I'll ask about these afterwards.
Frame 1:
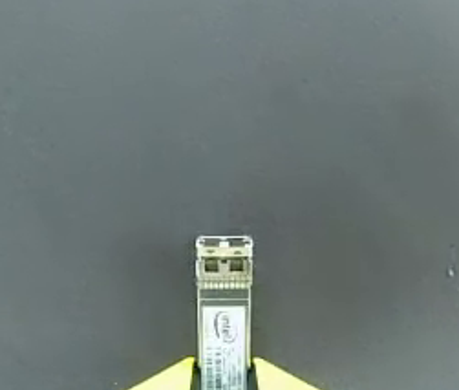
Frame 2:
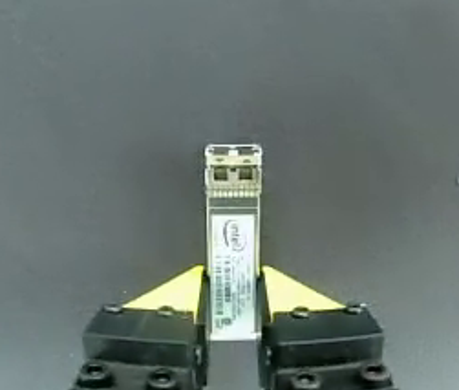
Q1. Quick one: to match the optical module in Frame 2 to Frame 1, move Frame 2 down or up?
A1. Down.

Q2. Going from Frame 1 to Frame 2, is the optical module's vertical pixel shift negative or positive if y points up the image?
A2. Positive.

